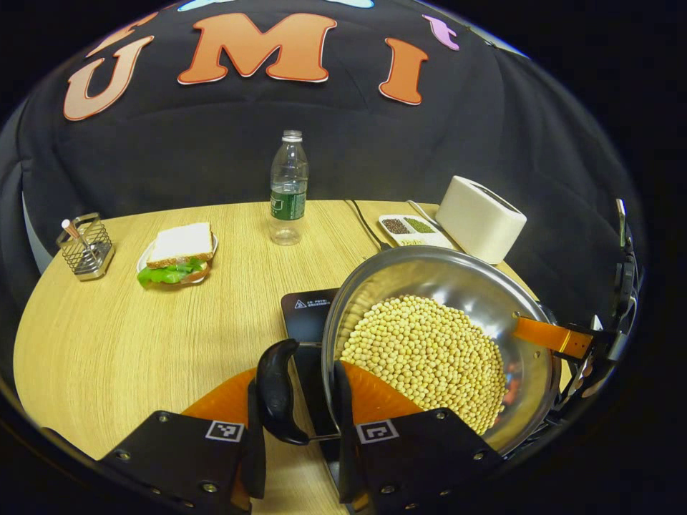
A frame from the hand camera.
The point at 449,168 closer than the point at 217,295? No
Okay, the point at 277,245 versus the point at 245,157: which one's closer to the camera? The point at 277,245
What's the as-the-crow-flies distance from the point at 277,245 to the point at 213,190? Approx. 299 millimetres
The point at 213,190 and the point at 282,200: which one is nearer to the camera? The point at 282,200
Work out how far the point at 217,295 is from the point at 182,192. Approx. 404 millimetres
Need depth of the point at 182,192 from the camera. Approx. 466 millimetres
